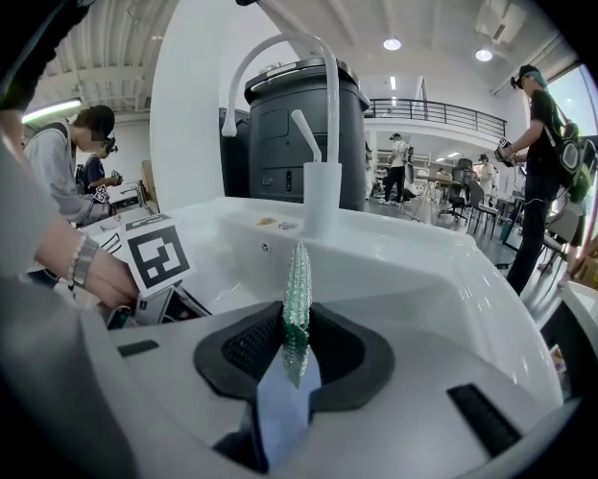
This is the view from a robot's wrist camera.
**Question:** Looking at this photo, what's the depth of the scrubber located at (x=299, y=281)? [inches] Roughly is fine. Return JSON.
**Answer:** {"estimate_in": 4}

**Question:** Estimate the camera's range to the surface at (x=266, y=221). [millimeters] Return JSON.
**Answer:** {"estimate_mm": 306}

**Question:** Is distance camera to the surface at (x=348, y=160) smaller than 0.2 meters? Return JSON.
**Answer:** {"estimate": false}

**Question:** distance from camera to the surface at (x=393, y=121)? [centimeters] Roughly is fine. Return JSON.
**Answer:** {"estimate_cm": 351}

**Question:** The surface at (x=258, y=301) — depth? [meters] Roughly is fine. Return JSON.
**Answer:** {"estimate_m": 0.29}

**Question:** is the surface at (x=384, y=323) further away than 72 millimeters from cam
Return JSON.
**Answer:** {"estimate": true}

